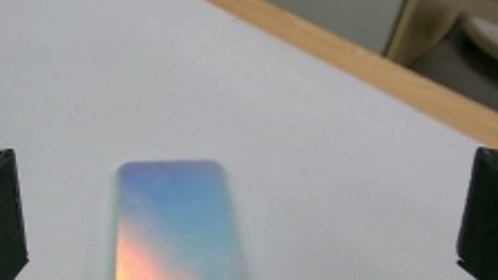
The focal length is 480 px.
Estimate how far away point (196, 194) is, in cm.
31.9
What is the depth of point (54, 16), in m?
0.487
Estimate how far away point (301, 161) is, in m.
0.357
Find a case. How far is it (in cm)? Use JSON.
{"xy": [178, 265], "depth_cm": 27.5}
